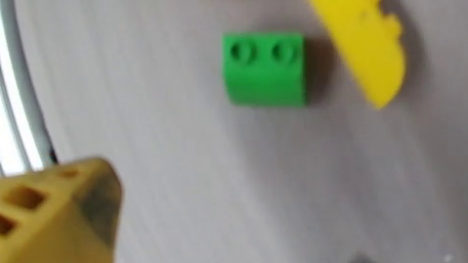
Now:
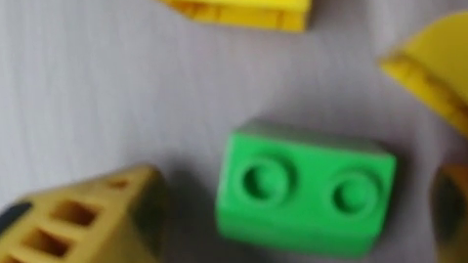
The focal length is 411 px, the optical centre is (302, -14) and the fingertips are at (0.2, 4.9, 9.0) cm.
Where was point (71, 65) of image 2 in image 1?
[134, 31]
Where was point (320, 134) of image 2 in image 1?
[274, 35]
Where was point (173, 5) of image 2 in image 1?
out of view
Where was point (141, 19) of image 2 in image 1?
out of view
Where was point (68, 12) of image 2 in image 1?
[128, 2]
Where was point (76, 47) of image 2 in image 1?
[136, 20]
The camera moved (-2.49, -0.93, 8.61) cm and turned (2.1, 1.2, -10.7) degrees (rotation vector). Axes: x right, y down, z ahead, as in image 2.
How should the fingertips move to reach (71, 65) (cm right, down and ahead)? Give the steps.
Match in image 1: (134, 31)
Lens distortion: too large to triangulate
Estimated depth ≈ 10.0 cm
Right of the camera ≈ -6.5 cm
Down from the camera ≈ 2.2 cm
Offset = (right, down, depth) − fingertips = (-6.5, 2.2, 10.0) − (0.2, 4.9, 9.0) = (-6.7, -2.7, 1.0) cm
Would the fingertips close on that exact spot? no
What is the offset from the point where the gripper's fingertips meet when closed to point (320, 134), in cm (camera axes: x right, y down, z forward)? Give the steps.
Match in image 1: (274, 35)
Lens distortion: too large to triangulate
Estimated depth ≈ 9.1 cm
Right of the camera = (x − centre x) × depth / focal length = (320 − 302) × 9.1 / 411 = 0.4 cm
Down from the camera = (y − centre y) × depth / focal length = (134 − (-14)) × 9.1 / 411 = 3.3 cm
Offset = (right, down, depth) − fingertips = (0.4, 3.3, 9.1) − (0.2, 4.9, 9.0) = (0.2, -1.6, 0.1) cm
Would the fingertips close on that exact spot? maybe
